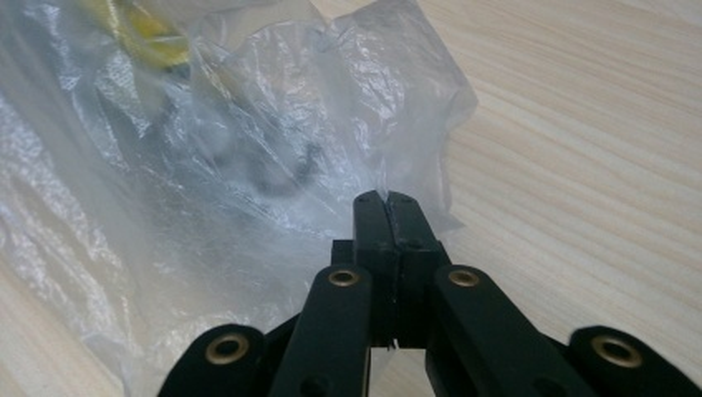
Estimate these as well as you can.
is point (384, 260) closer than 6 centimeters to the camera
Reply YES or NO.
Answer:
NO
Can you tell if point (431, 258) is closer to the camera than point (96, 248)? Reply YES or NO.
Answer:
YES
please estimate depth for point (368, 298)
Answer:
6.7 centimeters
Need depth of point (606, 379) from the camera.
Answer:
5.1 centimeters
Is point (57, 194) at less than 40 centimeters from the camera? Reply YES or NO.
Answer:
YES
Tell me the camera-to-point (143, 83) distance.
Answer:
22.0 centimeters
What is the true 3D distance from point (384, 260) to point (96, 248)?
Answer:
17.8 centimeters
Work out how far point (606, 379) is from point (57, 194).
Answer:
25.5 centimeters
